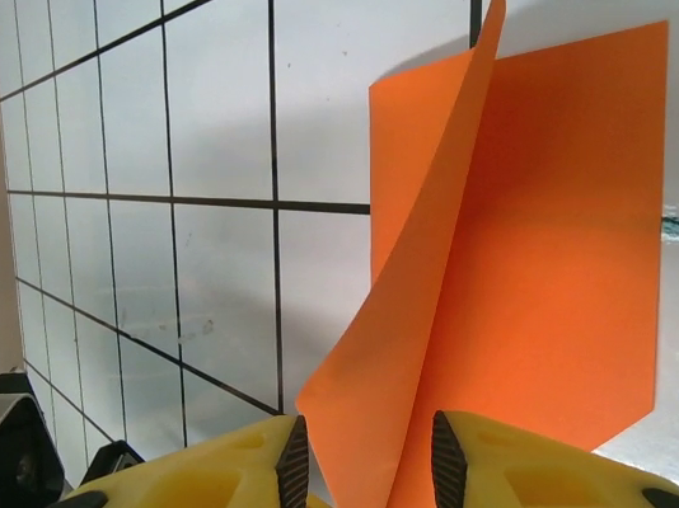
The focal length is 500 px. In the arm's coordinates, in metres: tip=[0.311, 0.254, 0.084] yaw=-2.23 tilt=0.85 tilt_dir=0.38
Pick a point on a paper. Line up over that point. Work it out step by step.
Paper: at (525, 262)
Going straight down, the gripper lands at: (544, 357)
Gap right in the image: about -0.006 m
Gap up in the image: about 0.027 m
Image right, in the arm's axes = (cos(yaw), sin(yaw)) = (cos(-2.23), sin(-2.23)) = (-0.612, -0.790)
Image up, in the arm's axes = (-sin(yaw), cos(yaw)) = (0.790, -0.612)
Move = gap right * image right + gap up * image up = -0.006 * (-0.612, -0.790) + 0.027 * (0.790, -0.612) = (0.025, -0.012) m
New position = tip + move = (0.311, 0.254) + (0.025, -0.012) = (0.336, 0.242) m
Length of the move = sqrt(0.025^2 + (-0.012)^2) = 0.028 m
Lined up before moving (within 0.02 m)? 0.028 >= 0.02, so no
